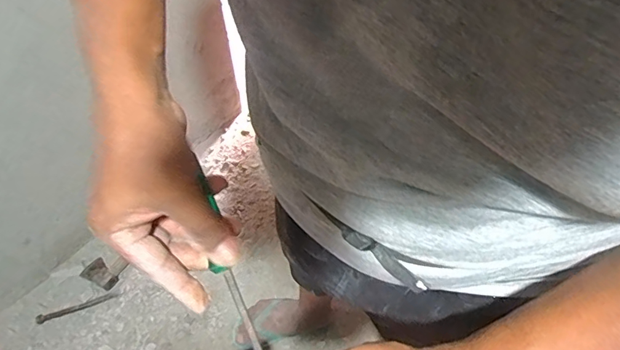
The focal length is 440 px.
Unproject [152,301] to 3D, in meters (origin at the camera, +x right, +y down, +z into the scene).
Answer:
(-0.432, 0.344, 1.215)

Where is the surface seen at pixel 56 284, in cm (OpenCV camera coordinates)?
(-70.8, 30.5, 123.9)

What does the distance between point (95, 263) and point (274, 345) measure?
576 millimetres

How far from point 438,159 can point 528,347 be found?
16.6 cm

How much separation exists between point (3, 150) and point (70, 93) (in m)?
0.186

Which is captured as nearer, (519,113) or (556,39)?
(556,39)

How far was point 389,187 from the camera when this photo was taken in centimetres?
23.2

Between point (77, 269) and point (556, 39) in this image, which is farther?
point (77, 269)

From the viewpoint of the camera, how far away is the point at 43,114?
3.308 feet

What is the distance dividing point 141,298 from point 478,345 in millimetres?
1099

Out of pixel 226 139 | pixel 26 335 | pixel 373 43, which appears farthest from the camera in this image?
pixel 226 139

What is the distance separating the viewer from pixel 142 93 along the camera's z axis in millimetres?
282

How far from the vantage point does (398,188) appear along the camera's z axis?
9.10 inches

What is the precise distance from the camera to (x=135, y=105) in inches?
10.88

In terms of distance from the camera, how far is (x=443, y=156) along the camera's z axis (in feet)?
0.723

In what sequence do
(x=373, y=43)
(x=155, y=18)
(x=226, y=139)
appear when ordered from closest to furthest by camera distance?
(x=373, y=43), (x=155, y=18), (x=226, y=139)

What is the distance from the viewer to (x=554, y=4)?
13.0 centimetres

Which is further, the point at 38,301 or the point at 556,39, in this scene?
the point at 38,301

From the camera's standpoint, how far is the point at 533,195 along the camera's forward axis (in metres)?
0.209

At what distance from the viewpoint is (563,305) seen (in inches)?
12.00

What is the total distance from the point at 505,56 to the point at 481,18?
0.053 feet

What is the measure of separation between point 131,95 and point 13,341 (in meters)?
1.181

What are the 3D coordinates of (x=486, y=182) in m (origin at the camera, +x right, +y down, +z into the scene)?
(0.086, 0.004, 0.215)
